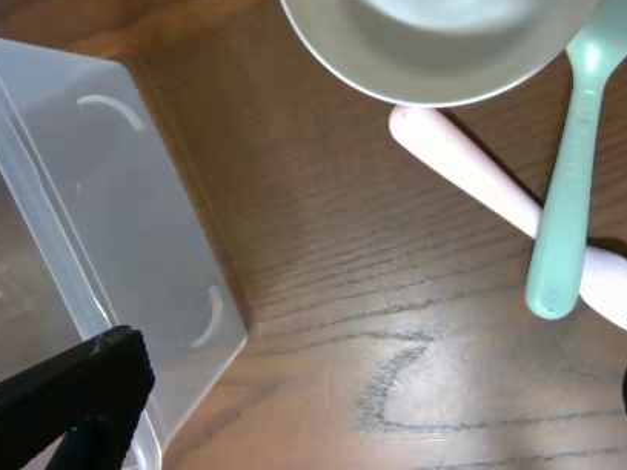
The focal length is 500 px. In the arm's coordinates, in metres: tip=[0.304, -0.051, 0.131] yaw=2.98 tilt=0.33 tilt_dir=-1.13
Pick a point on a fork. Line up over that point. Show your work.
Fork: pixel (621, 294)
Where the gripper would land: (438, 219)
Gap right in the picture ~ 0.081 m
Gap up in the picture ~ -0.028 m
Picture right, in the arm's axes = (cos(yaw), sin(yaw)) = (cos(2.98), sin(2.98)) = (-0.987, 0.161)
Picture up, in the arm's axes = (-sin(yaw), cos(yaw)) = (-0.161, -0.987)
Move = gap right * picture right + gap up * picture up = 0.081 * (-0.987, 0.161) + (-0.028) * (-0.161, -0.987) = (-0.075, 0.041) m
Goal = tip + move = (0.304, -0.051) + (-0.075, 0.041) = (0.229, -0.010) m
Distance to move = sqrt((-0.075)**2 + 0.041**2) = 0.085 m
Lined up to begin with (within 0.02 m)? 0.085 >= 0.02, so no
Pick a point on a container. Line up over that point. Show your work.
Container: pixel (71, 272)
Where the gripper would land: (438, 219)
Gap right in the picture ~ -0.109 m
Gap up in the picture ~ -0.002 m
Picture right, in the arm's axes = (cos(yaw), sin(yaw)) = (cos(2.98), sin(2.98)) = (-0.987, 0.161)
Picture up, in the arm's axes = (-sin(yaw), cos(yaw)) = (-0.161, -0.987)
Move = gap right * picture right + gap up * picture up = -0.109 * (-0.987, 0.161) + (-0.002) * (-0.161, -0.987) = (0.108, -0.016) m
Goal = tip + move = (0.304, -0.051) + (0.108, -0.016) = (0.412, -0.067) m
Distance to move = sqrt(0.108**2 + (-0.016)**2) = 0.109 m
Lined up to begin with (within 0.02 m)? 0.109 >= 0.02, so no
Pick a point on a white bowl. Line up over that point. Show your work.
White bowl: pixel (437, 3)
Where the gripper would land: (438, 219)
Gap right in the picture ~ -0.002 m
Gap up in the picture ~ 0.096 m
Picture right, in the arm's axes = (cos(yaw), sin(yaw)) = (cos(2.98), sin(2.98)) = (-0.987, 0.161)
Picture up, in the arm's axes = (-sin(yaw), cos(yaw)) = (-0.161, -0.987)
Move = gap right * picture right + gap up * picture up = -0.002 * (-0.987, 0.161) + 0.096 * (-0.161, -0.987) = (-0.013, -0.095) m
Goal = tip + move = (0.304, -0.051) + (-0.013, -0.095) = (0.291, -0.146) m
Distance to move = sqrt((-0.013)**2 + (-0.095)**2) = 0.096 m
Lined up to begin with (within 0.02 m)? 0.096 >= 0.02, so no
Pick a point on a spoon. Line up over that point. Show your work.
Spoon: pixel (601, 46)
Where the gripper would land: (438, 219)
Gap right in the picture ~ 0.065 m
Gap up in the picture ~ 0.075 m
Picture right, in the arm's axes = (cos(yaw), sin(yaw)) = (cos(2.98), sin(2.98)) = (-0.987, 0.161)
Picture up, in the arm's axes = (-sin(yaw), cos(yaw)) = (-0.161, -0.987)
Move = gap right * picture right + gap up * picture up = 0.065 * (-0.987, 0.161) + 0.075 * (-0.161, -0.987) = (-0.076, -0.064) m
Goal = tip + move = (0.304, -0.051) + (-0.076, -0.064) = (0.228, -0.115) m
Distance to move = sqrt((-0.076)**2 + (-0.064)**2) = 0.099 m
Lined up to begin with (within 0.02 m)? 0.099 >= 0.02, so no
